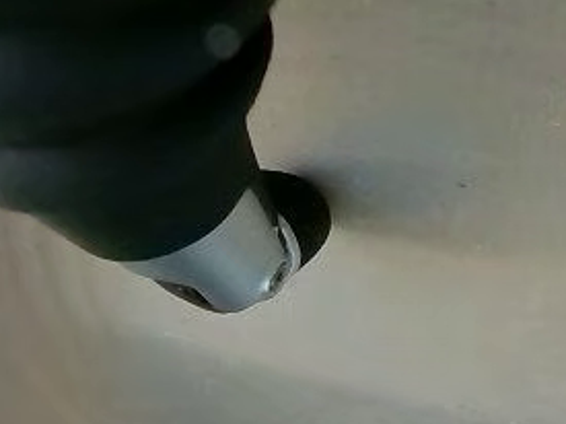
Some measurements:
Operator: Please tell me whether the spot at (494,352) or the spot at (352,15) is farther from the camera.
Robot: The spot at (494,352).
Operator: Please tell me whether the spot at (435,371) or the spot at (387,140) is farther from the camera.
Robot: The spot at (435,371).
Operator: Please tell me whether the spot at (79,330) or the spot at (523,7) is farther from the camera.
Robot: The spot at (79,330).
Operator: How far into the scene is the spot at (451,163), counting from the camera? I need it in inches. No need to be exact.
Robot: ~4in.
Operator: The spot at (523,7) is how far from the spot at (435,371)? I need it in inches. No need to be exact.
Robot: ~3in.
